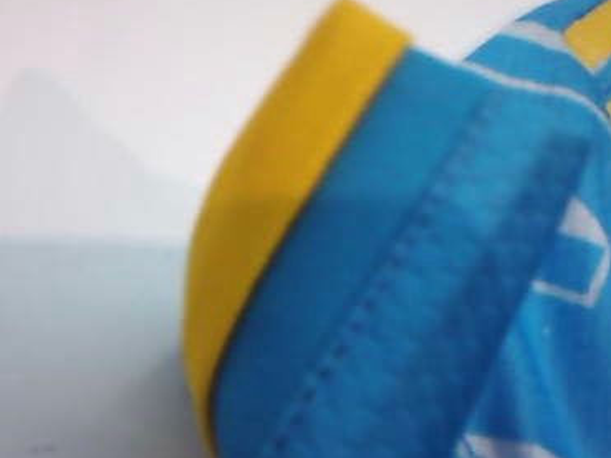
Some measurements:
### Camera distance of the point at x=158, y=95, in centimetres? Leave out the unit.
12.8

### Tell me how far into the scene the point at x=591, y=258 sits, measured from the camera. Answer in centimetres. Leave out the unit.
13.9

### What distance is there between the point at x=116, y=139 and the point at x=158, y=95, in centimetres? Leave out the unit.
1.1

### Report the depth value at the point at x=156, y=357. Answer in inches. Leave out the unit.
4.5

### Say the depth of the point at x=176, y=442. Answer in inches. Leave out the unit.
4.4

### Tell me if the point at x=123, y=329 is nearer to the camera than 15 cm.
yes

